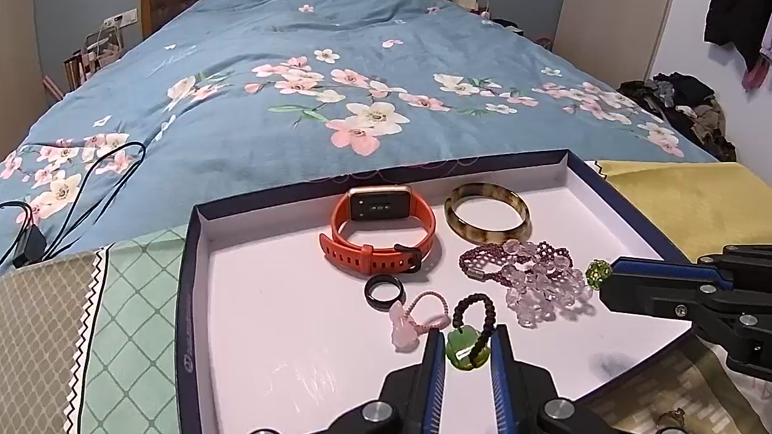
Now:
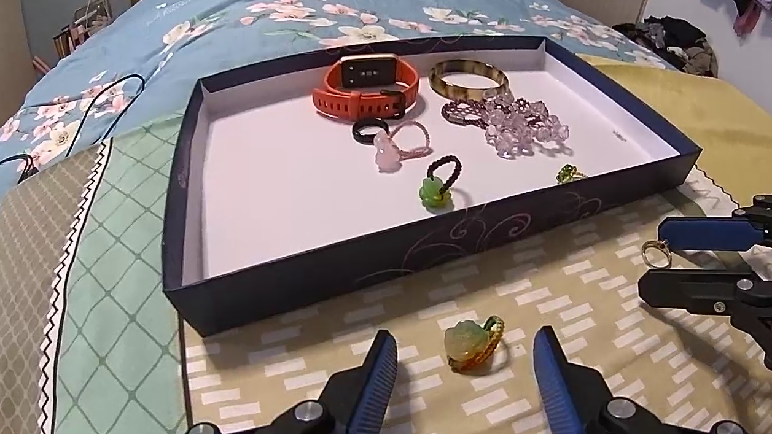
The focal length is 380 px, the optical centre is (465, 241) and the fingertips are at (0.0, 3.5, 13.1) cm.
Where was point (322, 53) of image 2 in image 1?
[330, 178]
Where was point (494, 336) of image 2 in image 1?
out of view
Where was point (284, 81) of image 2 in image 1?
[287, 210]
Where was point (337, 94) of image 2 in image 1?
[347, 246]
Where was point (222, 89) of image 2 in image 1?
[221, 217]
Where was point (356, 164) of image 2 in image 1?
[370, 334]
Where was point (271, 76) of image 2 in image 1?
[274, 205]
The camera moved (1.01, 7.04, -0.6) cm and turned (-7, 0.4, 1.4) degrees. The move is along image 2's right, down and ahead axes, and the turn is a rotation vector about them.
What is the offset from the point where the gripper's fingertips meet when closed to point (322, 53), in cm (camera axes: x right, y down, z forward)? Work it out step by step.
In image 1: (330, 178)
Lens distortion: too large to triangulate
Depth ≈ 23.5 cm
Right of the camera ≈ -10.3 cm
Down from the camera ≈ -13.6 cm
From the fingertips = (right, down, depth) - fingertips = (-10.3, -13.6, 23.5) - (0.0, 3.5, 13.1) = (-10.3, -17.1, 10.4) cm
Between the fingers? no
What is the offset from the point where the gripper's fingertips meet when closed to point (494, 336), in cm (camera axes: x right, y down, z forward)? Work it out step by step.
In image 1: out of view, so can't triangulate
Depth ≈ 13.1 cm
Right of the camera = (x - centre x) × depth / focal length = (494 - 465) × 13.1 / 380 = 1.0 cm
Down from the camera = (y - centre y) × depth / focal length = (336 - 241) × 13.1 / 380 = 3.3 cm
From the fingertips = (right, down, depth) - fingertips = (1.0, 3.3, 13.1) - (0.0, 3.5, 13.1) = (1.0, -0.2, 0.0) cm
Between the fingers? yes
